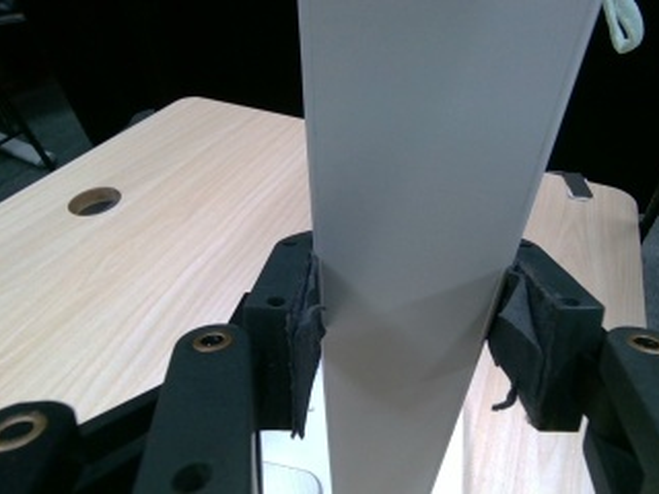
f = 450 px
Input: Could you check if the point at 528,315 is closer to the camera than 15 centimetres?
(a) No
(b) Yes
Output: b
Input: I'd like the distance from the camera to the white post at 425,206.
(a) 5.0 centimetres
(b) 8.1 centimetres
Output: b
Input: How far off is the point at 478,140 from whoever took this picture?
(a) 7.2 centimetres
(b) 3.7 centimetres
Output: a
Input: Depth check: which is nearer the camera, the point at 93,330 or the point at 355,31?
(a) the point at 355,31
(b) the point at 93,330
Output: a
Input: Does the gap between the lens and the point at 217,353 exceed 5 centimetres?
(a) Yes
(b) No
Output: a
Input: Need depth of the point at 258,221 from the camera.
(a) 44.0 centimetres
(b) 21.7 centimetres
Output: a
